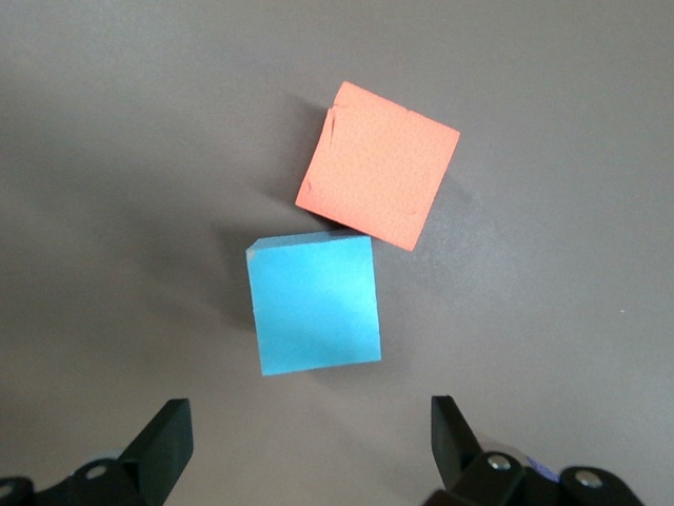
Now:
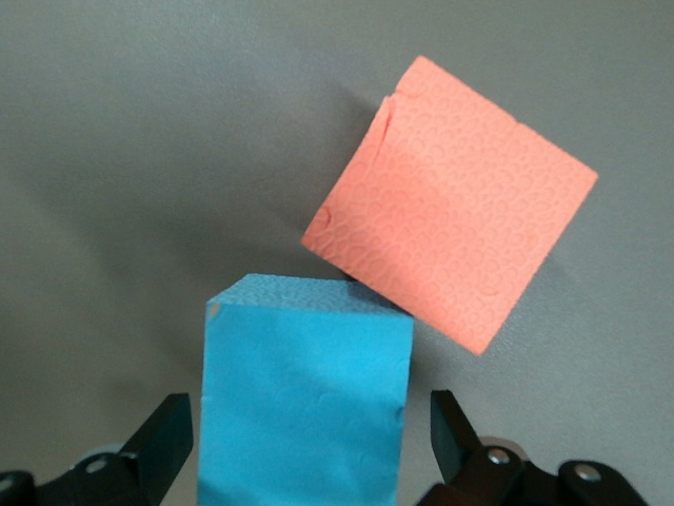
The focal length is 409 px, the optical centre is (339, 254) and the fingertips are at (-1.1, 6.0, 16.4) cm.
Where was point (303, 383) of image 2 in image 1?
[313, 288]
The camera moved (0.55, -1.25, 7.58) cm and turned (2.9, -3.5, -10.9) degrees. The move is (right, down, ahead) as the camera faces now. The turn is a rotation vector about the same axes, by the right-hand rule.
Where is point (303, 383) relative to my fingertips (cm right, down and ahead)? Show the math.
Same point in image 1: (313, 288)
Lens distortion: small
With the camera's turn undone = (313, 288) rotated by (-2.9, 3.5, 10.9) degrees = (330, 306)
Parallax in y = 306 − 383 = -77 px
Pixels from centre = 306 − 254 = 52 px
Depth = (focal length × move down − pixels from centre × move ahead) ÷ parallax = (409 × (-1.25) − 52 × 7.58) ÷ (-77) = (-511.25 − 394.16) ÷ (-77) = -905.41 ÷ (-77) = 11.8 cm
Right of the camera = (x − centre x) × depth ÷ focal length = (303 − 339) × 11.8 ÷ 409 = -1.0 cm
Down from the camera = (y − centre y) × depth ÷ focal length = (383 − 254) × 11.8 ÷ 409 = 3.7 cm
Offset = (right, down, depth) − fingertips = (-1.0, 3.7, 11.8) − (-1.1, 6.0, 16.4) = (0.1, -2.3, -4.6) cm
Between the fingers? no
